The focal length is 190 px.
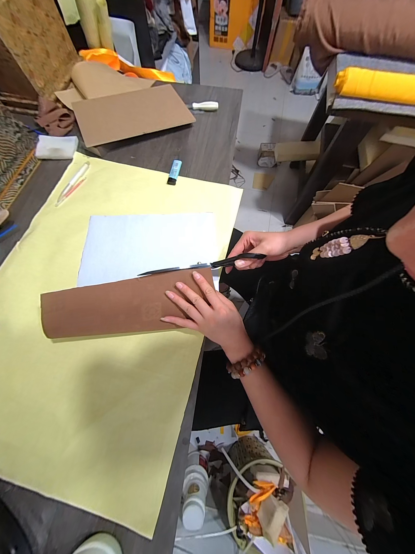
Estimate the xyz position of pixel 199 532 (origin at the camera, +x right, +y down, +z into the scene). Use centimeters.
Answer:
(-2.6, 79.1, 57.5)

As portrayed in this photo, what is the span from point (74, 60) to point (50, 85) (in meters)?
0.143

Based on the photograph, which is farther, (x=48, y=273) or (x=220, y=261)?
(x=48, y=273)

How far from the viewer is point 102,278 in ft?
1.325

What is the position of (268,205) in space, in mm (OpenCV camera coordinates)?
(447, -528, 1369)

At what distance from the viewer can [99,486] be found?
0.282 m

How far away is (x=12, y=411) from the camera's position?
319 mm

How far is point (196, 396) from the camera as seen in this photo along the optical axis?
333 millimetres

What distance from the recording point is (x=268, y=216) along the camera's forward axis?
133.4 cm

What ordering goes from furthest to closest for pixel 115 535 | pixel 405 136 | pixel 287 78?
pixel 287 78 → pixel 405 136 → pixel 115 535

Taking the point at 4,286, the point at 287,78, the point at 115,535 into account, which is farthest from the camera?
the point at 287,78

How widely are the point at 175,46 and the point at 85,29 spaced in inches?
23.52

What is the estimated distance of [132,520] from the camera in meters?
0.272

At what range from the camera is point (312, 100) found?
5.611ft

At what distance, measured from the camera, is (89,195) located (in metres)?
0.471

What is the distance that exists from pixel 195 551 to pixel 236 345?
2.407 feet

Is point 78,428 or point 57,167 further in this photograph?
point 57,167

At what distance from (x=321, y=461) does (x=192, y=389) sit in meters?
0.209

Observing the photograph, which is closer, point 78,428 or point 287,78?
point 78,428

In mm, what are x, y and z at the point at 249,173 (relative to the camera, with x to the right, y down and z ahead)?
(327, -809, 1452)

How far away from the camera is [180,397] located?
328mm

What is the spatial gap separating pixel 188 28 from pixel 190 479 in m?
2.183

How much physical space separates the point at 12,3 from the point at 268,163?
1377mm
